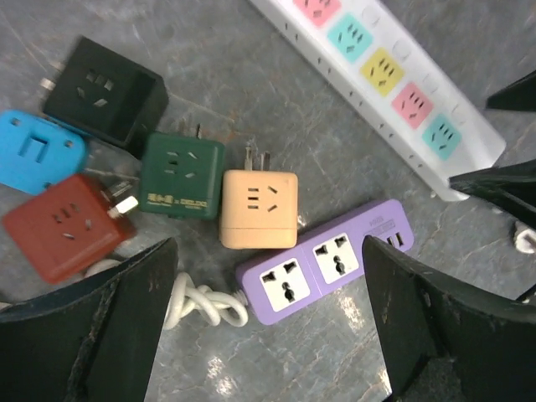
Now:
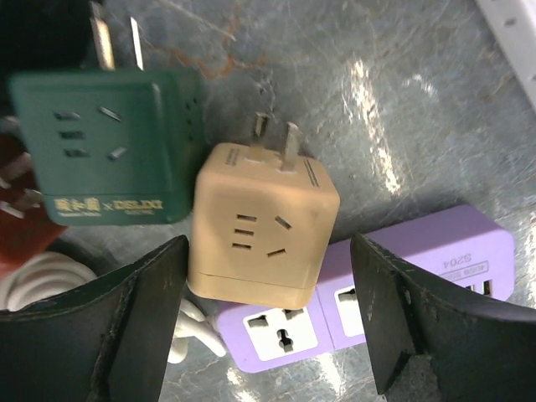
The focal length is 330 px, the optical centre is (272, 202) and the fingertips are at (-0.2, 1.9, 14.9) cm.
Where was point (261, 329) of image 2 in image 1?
[272, 283]
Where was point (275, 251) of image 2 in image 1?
[271, 207]
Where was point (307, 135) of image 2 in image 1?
[278, 167]
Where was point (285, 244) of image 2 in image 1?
[276, 202]
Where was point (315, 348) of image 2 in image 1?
[308, 297]
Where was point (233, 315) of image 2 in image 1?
[252, 273]
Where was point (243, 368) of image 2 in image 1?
[263, 320]
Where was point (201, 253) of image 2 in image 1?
[230, 215]
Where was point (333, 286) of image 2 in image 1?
[311, 244]
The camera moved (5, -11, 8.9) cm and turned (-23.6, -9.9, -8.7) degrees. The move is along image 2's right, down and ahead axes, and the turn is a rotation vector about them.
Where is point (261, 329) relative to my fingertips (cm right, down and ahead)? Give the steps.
Match in image 1: (272, 283)
Lens distortion: small
With the camera's turn undone = (272, 283) rotated by (23.6, 9.9, 8.7) degrees = (328, 149)
Parallax in y = 149 - 329 = -180 px
Pixels from centre = 149 - 202 = -53 px
Depth = (focal length * move down - pixels from centre * move ahead) / parallax = (330 * (-11) - (-53) * 8.9) / (-180) = (-3630 - (-471.7)) / (-180) = -3158.3 / (-180) = 17.5 cm
Right of the camera = (x - centre x) * depth / focal length = (261 - 272) * 17.5 / 330 = -0.6 cm
Down from the camera = (y - centre y) * depth / focal length = (329 - 202) * 17.5 / 330 = 6.7 cm
Offset = (right, down, depth) - fingertips = (-0.6, 6.7, 17.5) - (-0.2, 1.9, 14.9) = (-0.4, 4.8, 2.6) cm
Would closing now pinch that exact spot? no
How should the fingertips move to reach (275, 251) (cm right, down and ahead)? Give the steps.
Match in image 1: (271, 207)
Lens distortion: small
With the camera's turn undone = (271, 207) rotated by (23.6, 9.9, 8.7) degrees = (342, 67)
Parallax in y = 67 - 251 = -184 px
Pixels from centre = 67 - 202 = -135 px
Depth = (focal length * move down - pixels from centre * move ahead) / parallax = (330 * (-11) - (-135) * 8.9) / (-184) = (-3630 - (-1201.5)) / (-184) = -2428.5 / (-184) = 13.2 cm
Right of the camera = (x - centre x) * depth / focal length = (275 - 272) * 13.2 / 330 = 0.1 cm
Down from the camera = (y - centre y) * depth / focal length = (251 - 202) * 13.2 / 330 = 2.0 cm
Offset = (right, down, depth) - fingertips = (0.1, 2.0, 13.2) - (-0.2, 1.9, 14.9) = (0.3, 0.1, -1.7) cm
Would closing now pinch that exact spot? maybe
